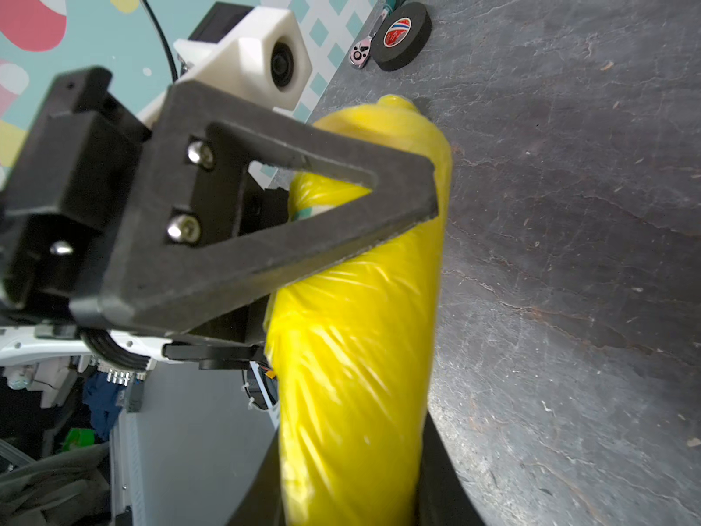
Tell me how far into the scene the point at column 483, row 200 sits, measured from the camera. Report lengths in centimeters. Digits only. 29.8
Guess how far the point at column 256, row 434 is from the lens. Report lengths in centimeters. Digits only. 40.3
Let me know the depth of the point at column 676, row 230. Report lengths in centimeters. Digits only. 20.8
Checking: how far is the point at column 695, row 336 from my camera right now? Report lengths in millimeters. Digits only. 192
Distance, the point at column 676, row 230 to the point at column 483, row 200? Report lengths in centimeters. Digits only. 13.7
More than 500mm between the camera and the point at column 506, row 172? no
